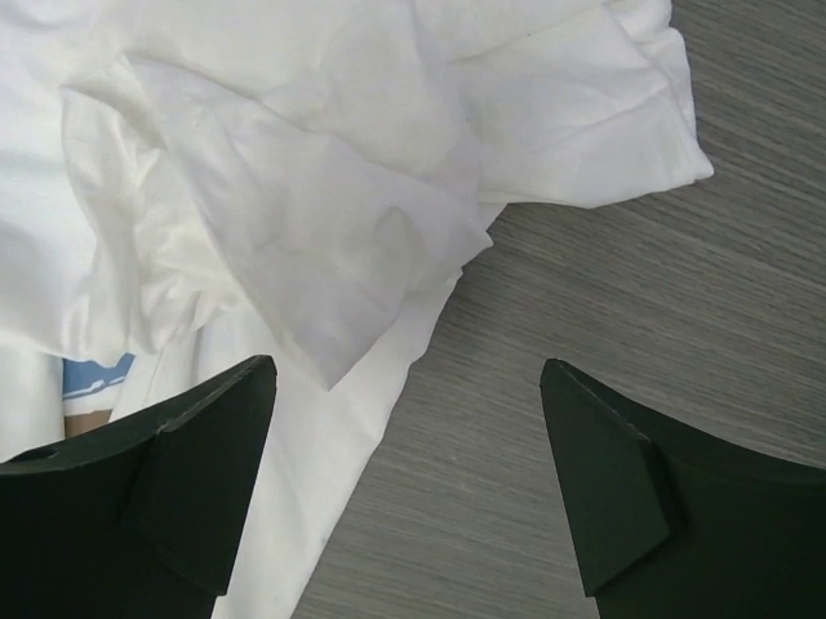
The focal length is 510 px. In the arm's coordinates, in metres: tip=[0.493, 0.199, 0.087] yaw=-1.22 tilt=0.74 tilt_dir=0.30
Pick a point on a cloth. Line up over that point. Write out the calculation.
Cloth: at (239, 179)
Spot straight below the gripper: (400, 335)
Error right in the picture ~ -0.056 m
Error up in the picture ~ 0.058 m
Picture right, in the arm's axes = (cos(yaw), sin(yaw)) = (cos(-1.22), sin(-1.22)) = (0.344, -0.939)
Picture up, in the arm's axes = (-sin(yaw), cos(yaw)) = (0.939, 0.344)
Move = error right * picture right + error up * picture up = -0.056 * (0.344, -0.939) + 0.058 * (0.939, 0.344) = (0.035, 0.073) m
New position = tip + move = (0.493, 0.199) + (0.035, 0.073) = (0.528, 0.272) m
Distance to move = sqrt(0.035**2 + 0.073**2) = 0.081 m
Lined up before moving (within 0.02 m)? 0.081 >= 0.02, so no
